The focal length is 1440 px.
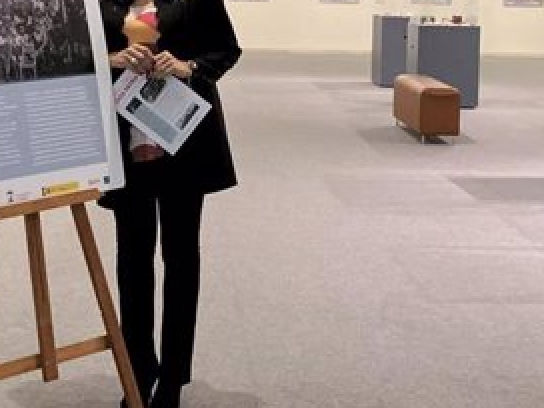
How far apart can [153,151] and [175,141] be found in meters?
0.15

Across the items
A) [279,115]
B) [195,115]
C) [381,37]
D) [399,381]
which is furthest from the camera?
[381,37]

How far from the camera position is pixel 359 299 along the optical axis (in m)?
7.16

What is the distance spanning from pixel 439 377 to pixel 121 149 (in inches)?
69.4

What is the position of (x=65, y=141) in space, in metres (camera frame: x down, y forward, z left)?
(-0.20, 4.53, 0.65)

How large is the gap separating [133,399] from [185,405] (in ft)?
1.65

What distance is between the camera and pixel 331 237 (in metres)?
8.80

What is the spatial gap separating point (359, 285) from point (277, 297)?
53cm

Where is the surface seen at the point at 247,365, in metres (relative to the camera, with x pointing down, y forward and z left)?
(0.66, 5.94, 0.10)

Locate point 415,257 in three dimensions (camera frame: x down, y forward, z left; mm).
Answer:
(301, 8247, -815)

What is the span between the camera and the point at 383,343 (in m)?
6.34

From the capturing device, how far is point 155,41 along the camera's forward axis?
490 centimetres

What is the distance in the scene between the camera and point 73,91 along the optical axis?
4.55 meters

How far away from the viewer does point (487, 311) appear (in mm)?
6945

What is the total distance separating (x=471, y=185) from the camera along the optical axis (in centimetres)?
1108

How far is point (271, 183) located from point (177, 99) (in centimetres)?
617

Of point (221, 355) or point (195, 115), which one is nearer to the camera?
point (195, 115)

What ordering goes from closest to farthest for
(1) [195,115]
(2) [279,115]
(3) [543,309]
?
(1) [195,115] < (3) [543,309] < (2) [279,115]

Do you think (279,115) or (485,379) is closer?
(485,379)

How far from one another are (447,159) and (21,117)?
27.8 feet

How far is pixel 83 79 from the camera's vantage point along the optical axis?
180 inches

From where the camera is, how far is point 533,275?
25.6ft
